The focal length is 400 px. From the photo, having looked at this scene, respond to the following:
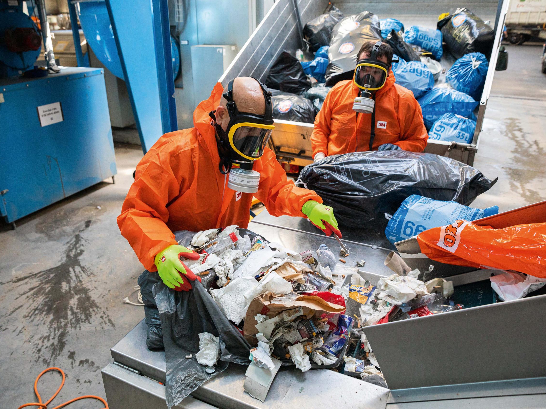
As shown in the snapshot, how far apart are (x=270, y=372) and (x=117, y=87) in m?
5.68

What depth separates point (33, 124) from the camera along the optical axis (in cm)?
374

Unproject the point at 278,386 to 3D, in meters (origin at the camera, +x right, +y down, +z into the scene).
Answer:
(0.02, 0.57, 1.25)

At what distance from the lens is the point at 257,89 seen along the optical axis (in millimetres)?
1458

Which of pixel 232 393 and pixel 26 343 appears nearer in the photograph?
pixel 232 393

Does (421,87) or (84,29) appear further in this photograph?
(84,29)

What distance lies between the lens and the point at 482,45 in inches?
163

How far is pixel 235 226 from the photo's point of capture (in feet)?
5.29

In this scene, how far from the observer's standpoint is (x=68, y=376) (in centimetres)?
226

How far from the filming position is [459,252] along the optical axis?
4.77 ft

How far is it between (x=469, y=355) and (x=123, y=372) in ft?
3.70

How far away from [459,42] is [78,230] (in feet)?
14.4

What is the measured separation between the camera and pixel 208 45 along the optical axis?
5.56 meters

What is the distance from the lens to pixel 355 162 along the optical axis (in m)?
2.17

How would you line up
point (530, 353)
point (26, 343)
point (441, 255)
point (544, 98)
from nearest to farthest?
point (530, 353) → point (441, 255) → point (26, 343) → point (544, 98)

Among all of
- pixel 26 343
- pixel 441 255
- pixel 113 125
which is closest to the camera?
pixel 441 255

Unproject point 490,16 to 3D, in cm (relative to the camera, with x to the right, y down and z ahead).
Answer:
(257, -223, 471)

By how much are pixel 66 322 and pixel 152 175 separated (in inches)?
69.7

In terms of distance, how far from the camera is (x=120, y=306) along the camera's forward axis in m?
2.82

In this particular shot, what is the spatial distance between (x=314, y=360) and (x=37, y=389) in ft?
5.74

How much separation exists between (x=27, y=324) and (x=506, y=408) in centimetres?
278

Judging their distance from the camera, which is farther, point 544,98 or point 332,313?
point 544,98

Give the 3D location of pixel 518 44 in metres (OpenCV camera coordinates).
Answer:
(8.88, -5.79, 14.41)
